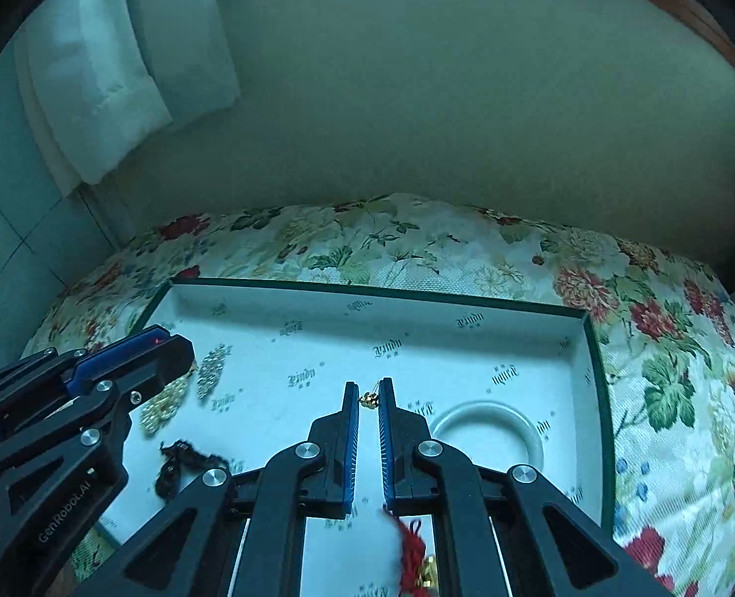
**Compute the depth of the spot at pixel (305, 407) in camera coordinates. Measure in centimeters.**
About 17.5 centimeters

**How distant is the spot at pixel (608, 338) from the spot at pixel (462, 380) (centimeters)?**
About 14.0 centimeters

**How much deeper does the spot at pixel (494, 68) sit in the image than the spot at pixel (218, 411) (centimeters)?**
About 7.1 centimeters

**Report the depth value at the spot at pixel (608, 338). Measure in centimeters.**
About 18.8 centimeters

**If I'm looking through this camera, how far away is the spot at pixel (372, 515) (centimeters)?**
About 12.7 centimeters

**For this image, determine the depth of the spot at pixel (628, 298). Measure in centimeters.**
About 21.7 centimeters

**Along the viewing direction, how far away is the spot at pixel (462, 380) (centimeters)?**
About 17.4 centimeters

